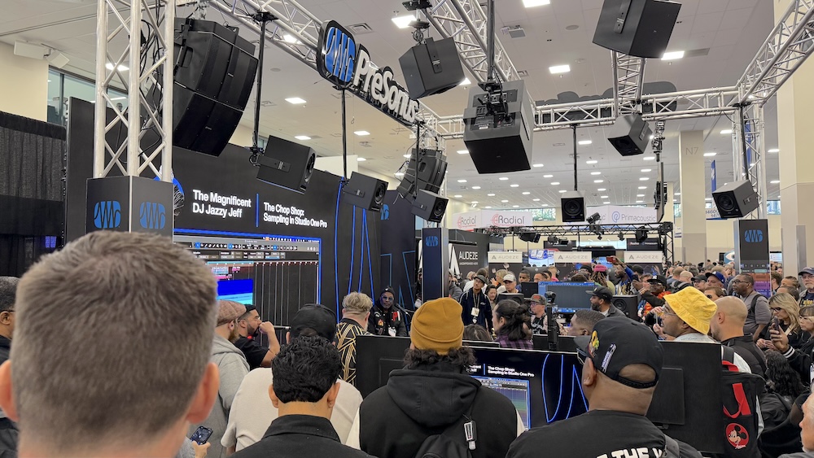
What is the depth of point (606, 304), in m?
5.06
